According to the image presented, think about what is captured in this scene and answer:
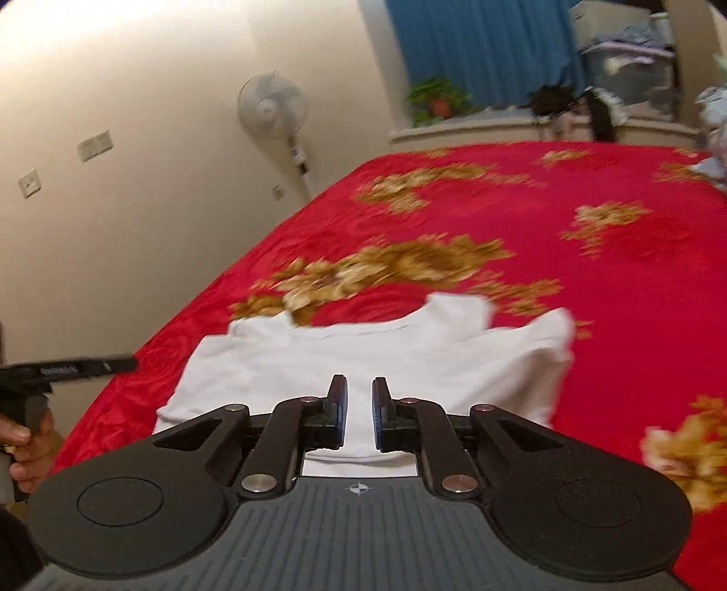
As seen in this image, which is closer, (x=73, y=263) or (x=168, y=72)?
(x=73, y=263)

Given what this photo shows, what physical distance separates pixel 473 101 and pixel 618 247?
1986mm

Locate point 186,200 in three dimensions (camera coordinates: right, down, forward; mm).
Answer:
(-898, -538, 1550)

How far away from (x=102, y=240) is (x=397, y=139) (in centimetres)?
172.3

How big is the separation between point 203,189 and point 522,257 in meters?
1.669

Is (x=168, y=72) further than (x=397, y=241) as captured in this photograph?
Yes

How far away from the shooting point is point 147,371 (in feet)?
1.810

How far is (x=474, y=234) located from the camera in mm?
662

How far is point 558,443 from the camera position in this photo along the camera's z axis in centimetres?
6.5

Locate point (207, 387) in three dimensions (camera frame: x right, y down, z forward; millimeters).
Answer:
(-221, 120, 451)

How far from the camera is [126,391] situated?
516mm

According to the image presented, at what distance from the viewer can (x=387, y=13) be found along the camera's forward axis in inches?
72.24

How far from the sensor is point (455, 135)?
1.787 metres

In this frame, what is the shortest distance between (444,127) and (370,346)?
1774mm

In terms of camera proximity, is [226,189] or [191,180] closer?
[191,180]

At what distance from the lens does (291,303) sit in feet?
2.046

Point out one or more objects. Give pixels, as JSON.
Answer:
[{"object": "short sleeve", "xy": [545, 336]}]

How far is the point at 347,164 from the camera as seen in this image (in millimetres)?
2111
